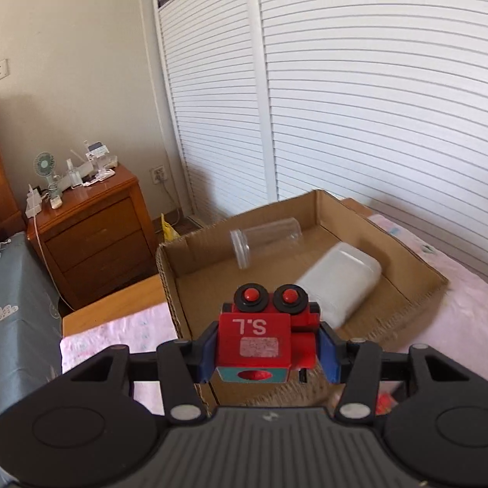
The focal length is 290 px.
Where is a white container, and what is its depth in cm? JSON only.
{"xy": [345, 274], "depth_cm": 29.4}
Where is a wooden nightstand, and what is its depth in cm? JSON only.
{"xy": [98, 241], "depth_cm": 94.5}
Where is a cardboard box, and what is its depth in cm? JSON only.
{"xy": [201, 276], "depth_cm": 38.6}
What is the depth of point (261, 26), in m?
0.545
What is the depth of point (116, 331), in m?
0.333
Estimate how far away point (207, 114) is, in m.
0.993
